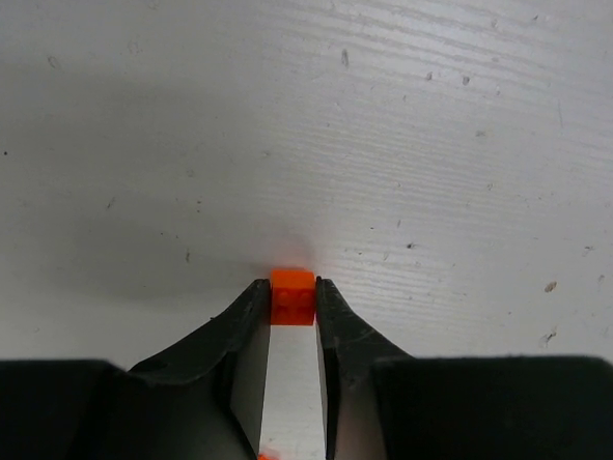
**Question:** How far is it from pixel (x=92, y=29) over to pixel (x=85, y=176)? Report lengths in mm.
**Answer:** 45mm

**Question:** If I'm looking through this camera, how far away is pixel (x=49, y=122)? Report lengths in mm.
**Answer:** 127mm

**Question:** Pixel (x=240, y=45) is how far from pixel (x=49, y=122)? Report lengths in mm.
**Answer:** 64mm

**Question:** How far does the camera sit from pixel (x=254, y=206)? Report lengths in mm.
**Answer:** 145mm

